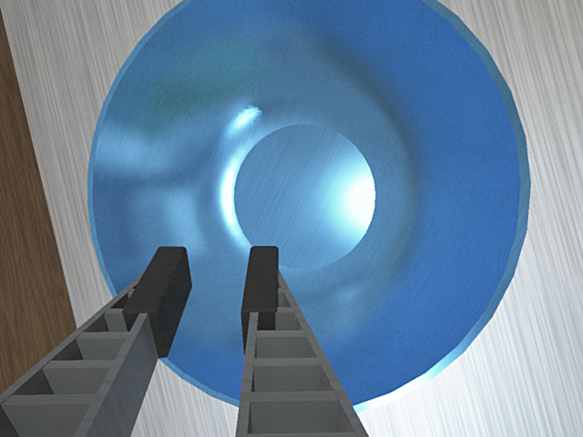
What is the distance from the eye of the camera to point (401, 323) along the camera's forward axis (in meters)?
0.151

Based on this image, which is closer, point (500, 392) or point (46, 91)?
point (500, 392)

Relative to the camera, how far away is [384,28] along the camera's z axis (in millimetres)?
141

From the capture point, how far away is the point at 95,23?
220mm

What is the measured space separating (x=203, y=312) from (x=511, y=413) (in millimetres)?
156

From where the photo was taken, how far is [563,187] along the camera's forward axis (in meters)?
0.158

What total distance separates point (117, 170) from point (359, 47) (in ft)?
0.412

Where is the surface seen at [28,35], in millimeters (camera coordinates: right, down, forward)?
(-175, -121, 234)

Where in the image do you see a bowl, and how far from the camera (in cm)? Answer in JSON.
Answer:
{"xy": [318, 176], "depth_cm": 18.3}

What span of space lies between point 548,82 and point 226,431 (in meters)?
0.247

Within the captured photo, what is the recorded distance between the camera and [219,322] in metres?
0.177

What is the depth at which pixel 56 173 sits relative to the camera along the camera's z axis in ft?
0.765

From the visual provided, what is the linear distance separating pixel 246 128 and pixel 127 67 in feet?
0.204

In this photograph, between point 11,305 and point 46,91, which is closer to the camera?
point 46,91

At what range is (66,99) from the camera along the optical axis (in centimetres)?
22.8

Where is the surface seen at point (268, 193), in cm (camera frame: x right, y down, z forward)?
(-1.3, -1.4, 19.1)

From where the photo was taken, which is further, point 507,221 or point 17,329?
point 17,329

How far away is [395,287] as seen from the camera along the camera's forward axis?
0.162 meters
